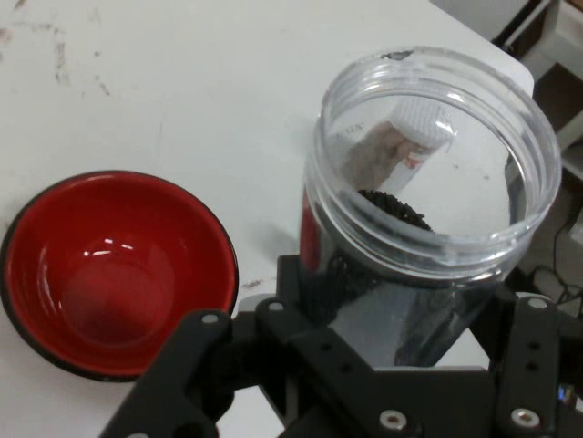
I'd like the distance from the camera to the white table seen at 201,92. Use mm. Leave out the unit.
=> 564
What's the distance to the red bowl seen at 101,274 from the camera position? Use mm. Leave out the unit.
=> 423
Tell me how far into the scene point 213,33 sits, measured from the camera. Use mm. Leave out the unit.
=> 616
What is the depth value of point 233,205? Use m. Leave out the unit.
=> 0.509
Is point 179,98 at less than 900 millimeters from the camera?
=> yes
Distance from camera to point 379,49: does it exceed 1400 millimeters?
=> no
